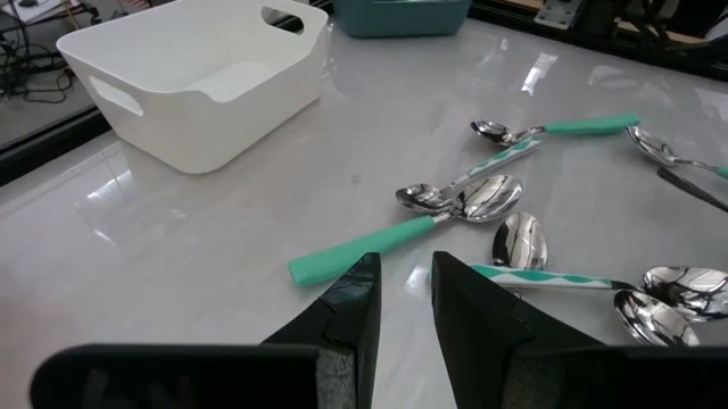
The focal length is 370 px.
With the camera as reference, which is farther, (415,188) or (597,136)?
(597,136)

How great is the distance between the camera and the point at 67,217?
0.878ft

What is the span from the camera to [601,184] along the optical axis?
13.15 inches

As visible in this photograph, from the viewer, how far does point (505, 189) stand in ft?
0.950

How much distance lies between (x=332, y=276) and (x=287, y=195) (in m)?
0.087

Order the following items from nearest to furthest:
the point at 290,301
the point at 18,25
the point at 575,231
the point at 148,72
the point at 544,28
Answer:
the point at 290,301 → the point at 575,231 → the point at 148,72 → the point at 544,28 → the point at 18,25

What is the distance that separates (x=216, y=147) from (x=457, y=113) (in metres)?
0.251

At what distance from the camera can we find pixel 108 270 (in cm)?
24.0

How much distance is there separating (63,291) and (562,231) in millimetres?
353

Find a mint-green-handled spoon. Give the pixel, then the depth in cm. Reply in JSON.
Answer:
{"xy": [398, 227], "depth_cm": 26.7}

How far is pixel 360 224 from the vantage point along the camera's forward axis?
11.14 inches

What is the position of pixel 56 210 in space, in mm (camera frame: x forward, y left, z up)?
(271, 231, -2)

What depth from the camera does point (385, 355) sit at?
215 millimetres

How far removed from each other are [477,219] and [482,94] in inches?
8.31

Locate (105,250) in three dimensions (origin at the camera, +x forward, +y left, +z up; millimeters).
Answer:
(251, 180, -29)

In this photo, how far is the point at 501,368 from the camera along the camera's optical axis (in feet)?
0.198

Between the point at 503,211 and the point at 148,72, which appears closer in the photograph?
the point at 503,211

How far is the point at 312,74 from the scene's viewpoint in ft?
1.203
